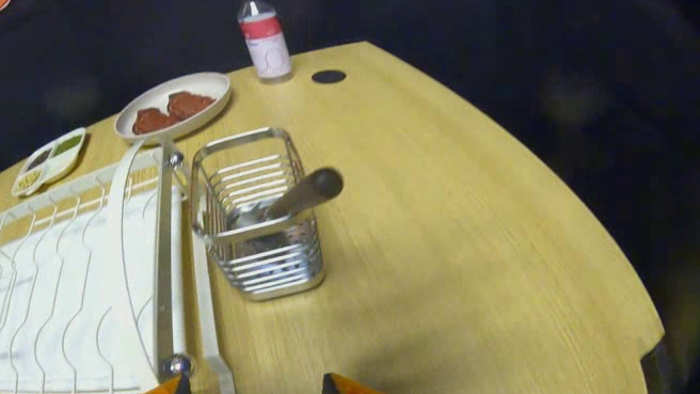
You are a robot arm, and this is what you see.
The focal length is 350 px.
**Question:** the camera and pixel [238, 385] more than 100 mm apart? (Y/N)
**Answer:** Y

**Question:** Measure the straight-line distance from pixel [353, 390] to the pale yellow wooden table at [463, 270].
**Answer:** Approximately 161 mm.

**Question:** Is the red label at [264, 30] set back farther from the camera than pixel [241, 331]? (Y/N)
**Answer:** Y

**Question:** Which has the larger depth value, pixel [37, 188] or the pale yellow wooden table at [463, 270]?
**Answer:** pixel [37, 188]

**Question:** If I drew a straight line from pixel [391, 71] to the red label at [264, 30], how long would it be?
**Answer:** ~198 mm

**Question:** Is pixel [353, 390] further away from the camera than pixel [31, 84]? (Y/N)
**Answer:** N

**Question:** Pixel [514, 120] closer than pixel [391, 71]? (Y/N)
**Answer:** N

